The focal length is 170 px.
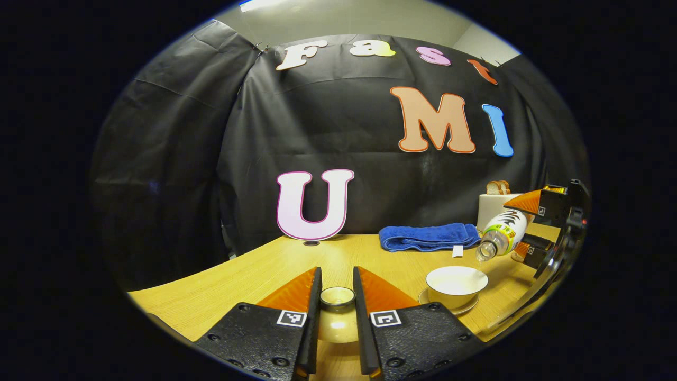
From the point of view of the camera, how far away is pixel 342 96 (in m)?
0.592

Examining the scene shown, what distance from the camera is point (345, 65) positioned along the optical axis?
1.893 feet

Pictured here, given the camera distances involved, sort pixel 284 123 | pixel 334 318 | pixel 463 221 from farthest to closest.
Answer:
pixel 284 123 → pixel 463 221 → pixel 334 318

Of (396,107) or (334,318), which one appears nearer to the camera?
(334,318)

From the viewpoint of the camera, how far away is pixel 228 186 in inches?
22.60

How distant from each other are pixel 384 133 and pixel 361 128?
3.44 inches

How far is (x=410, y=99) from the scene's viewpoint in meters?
0.523

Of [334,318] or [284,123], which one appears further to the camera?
[284,123]

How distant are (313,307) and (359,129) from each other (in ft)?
2.068

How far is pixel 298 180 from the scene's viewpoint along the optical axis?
64.2 centimetres

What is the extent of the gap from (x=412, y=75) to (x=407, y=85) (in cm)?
9.2

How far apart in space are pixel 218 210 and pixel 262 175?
0.826 ft

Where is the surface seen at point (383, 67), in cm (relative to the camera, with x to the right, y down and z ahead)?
(20.5, -63.3, 54.5)

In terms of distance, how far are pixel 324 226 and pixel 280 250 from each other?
0.192m

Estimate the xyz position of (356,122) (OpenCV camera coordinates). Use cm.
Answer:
(7.1, -30.1, 59.4)

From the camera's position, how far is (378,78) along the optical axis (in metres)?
0.553

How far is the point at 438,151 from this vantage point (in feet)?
1.728

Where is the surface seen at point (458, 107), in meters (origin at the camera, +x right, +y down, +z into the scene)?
(0.503, -0.404, 0.490)

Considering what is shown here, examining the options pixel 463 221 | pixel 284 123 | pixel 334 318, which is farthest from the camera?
pixel 284 123

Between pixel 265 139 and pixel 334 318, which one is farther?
pixel 265 139

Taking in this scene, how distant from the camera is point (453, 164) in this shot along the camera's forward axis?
521 millimetres

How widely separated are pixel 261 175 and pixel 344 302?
628 mm

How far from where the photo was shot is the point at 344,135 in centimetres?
61.3
